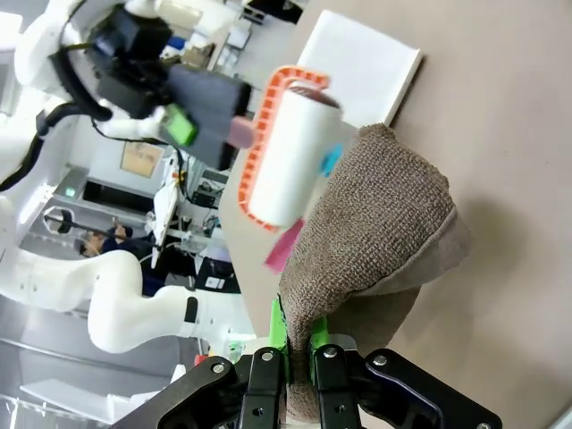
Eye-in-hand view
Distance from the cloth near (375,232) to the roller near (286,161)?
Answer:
About 13.8 centimeters, straight-line.
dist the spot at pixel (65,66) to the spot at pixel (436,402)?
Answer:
Looks like 37.6 centimeters.
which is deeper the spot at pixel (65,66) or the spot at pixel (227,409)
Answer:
The farther one is the spot at pixel (65,66).
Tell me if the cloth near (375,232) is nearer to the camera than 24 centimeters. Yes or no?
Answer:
yes
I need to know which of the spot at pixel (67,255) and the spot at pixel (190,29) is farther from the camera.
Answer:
The spot at pixel (190,29) is further away.
